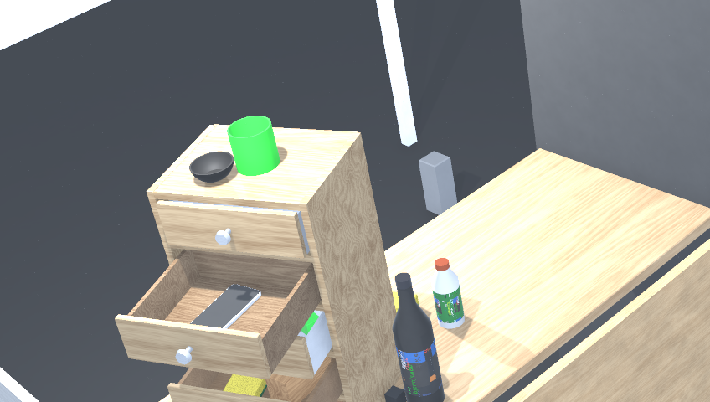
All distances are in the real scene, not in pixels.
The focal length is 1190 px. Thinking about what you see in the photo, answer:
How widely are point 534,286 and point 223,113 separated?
3060 mm

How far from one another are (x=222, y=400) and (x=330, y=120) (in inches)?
123.42

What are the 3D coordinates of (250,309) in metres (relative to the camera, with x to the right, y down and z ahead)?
(-0.188, 0.195, 2.152)

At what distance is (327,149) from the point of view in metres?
2.16

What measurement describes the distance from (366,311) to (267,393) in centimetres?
24.6

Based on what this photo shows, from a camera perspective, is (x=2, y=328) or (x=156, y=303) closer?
(x=156, y=303)

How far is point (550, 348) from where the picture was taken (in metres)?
2.46

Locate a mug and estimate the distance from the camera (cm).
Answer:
(254, 146), 209.3 cm

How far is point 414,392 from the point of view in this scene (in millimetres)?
2326

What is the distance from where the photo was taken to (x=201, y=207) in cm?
209.7

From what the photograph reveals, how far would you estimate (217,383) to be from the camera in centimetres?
233.6

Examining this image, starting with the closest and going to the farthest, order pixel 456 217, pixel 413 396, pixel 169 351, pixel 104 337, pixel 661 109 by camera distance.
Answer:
pixel 169 351, pixel 413 396, pixel 661 109, pixel 456 217, pixel 104 337

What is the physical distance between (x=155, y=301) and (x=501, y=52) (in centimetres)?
360.8

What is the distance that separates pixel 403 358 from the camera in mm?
2289

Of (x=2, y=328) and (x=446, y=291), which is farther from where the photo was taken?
(x=2, y=328)

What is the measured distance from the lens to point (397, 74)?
15.511ft

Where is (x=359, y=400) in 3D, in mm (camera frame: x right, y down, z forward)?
(9, 380, 2271)

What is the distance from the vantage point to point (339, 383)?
7.347 ft
